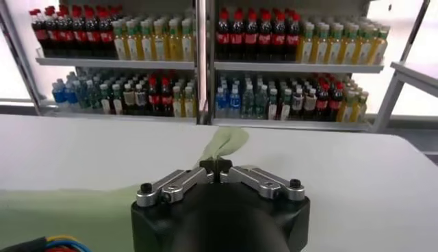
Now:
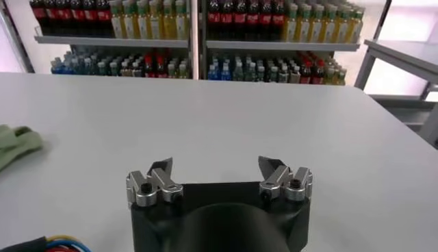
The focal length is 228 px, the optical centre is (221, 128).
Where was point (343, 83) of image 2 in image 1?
[364, 107]
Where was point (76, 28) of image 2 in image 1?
[78, 50]
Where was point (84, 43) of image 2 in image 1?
[86, 65]
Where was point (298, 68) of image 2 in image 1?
[314, 90]
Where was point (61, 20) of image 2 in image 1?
[63, 42]
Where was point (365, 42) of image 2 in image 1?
[392, 64]
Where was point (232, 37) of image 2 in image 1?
[242, 58]
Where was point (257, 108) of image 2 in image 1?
[277, 173]
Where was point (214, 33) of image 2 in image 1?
[223, 54]
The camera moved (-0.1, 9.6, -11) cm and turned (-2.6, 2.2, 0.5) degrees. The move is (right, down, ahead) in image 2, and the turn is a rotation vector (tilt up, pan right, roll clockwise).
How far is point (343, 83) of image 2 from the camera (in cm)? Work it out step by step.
In image 1: (364, 107)
Lens distortion: small
Without the rotation = (364, 107) rotated by (2.6, -2.2, -0.5) degrees = (353, 96)
Disparity in y = 96 - 83 = 13 px
Pixels from centre = 96 - 128 = -32 px
Depth = (focal length * move down - pixels from centre * move ahead) / disparity = (228 * 9.6 - (-32) * (-11)) / 13 = (2188.8 - 352) / 13 = 1836.8 / 13 = 141.3 cm
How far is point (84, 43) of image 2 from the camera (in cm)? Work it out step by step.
In image 1: (86, 65)
Lens distortion: small
Without the rotation = (86, 65) rotated by (2.6, -2.2, -0.5) degrees = (71, 53)
Disparity in x = 71 - 84 = -13 px
Pixels from centre = 71 - 221 = -150 px
Depth = (focal length * move right - pixels from centre * move ahead) / disparity = (228 * (-0.1) - (-150) * (-11)) / (-13) = (-22.8 - 1650) / (-13) = -1672.8 / (-13) = 128.7 cm
